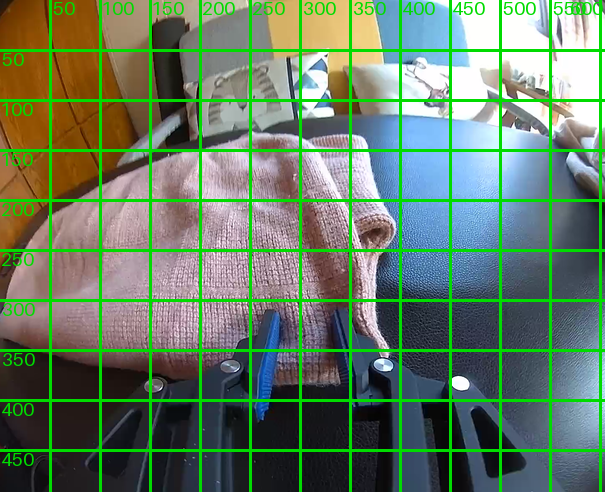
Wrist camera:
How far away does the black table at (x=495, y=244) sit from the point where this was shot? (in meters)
0.161 metres.
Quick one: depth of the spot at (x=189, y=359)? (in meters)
0.102 metres.
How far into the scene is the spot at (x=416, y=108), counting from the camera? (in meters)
0.612 metres.
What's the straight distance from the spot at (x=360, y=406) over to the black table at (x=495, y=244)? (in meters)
0.172 metres.
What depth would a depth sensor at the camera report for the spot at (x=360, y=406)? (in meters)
0.062 metres.
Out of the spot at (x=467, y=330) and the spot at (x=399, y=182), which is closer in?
The spot at (x=467, y=330).
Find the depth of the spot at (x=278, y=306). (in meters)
0.115 metres.
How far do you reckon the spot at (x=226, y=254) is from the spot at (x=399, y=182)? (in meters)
0.178 metres.
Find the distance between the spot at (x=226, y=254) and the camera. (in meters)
0.134 metres.
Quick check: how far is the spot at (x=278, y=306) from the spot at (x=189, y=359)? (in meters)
0.049 metres.
